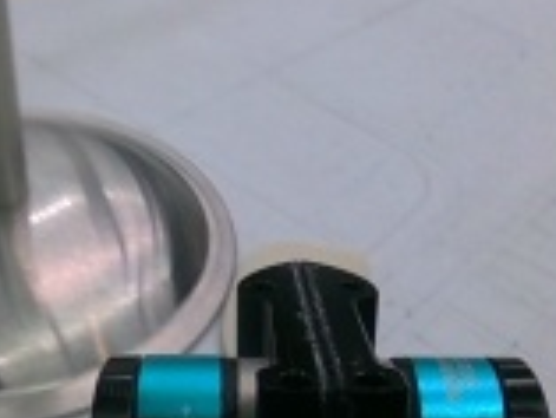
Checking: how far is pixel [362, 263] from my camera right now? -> around 25cm
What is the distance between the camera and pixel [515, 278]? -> around 27cm
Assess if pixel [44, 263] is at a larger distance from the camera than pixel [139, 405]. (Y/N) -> Y
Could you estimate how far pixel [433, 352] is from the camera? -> around 23cm
